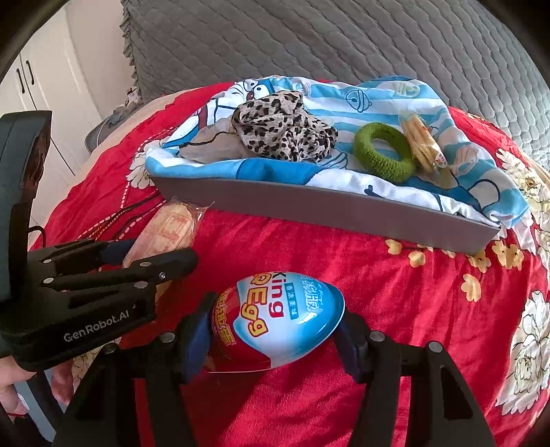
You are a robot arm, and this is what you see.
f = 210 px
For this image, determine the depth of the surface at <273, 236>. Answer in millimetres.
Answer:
It's about 152 mm away.
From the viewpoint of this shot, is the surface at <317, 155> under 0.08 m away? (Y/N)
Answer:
N
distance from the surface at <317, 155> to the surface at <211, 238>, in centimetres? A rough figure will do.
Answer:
Around 12 cm, point to point.
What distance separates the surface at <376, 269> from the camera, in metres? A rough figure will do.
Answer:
About 0.12 m from the camera.
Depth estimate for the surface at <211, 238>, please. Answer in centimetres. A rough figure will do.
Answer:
Roughly 16 cm.
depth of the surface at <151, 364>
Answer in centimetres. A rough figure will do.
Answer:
Estimated at 5 cm.
